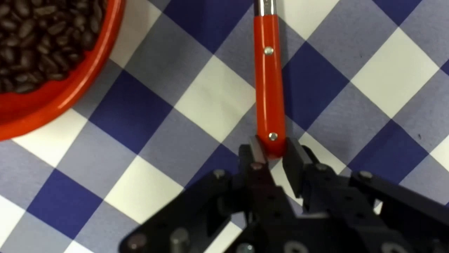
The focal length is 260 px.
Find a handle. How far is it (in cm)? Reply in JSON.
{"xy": [270, 112], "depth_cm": 15.9}
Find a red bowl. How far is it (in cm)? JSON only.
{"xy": [21, 113], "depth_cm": 13.0}
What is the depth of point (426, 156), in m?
0.184
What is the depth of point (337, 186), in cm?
10.9
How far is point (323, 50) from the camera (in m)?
0.165
